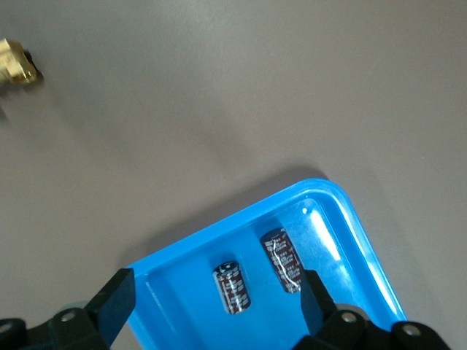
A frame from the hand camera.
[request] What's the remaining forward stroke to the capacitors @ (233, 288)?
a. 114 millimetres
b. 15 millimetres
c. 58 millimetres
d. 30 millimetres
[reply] a. 114 millimetres
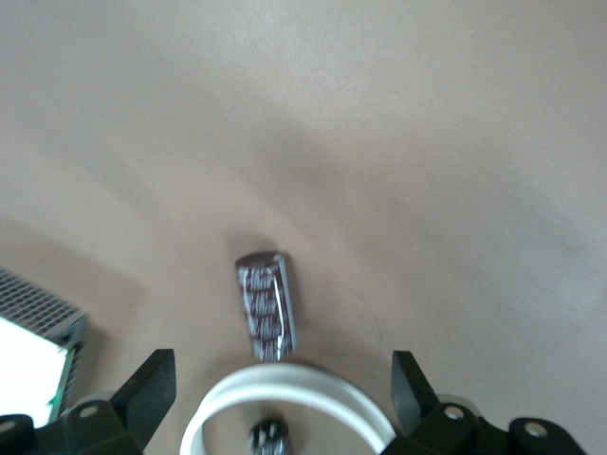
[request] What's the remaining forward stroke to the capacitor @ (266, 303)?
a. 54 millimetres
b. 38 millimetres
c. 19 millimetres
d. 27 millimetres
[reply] a. 54 millimetres
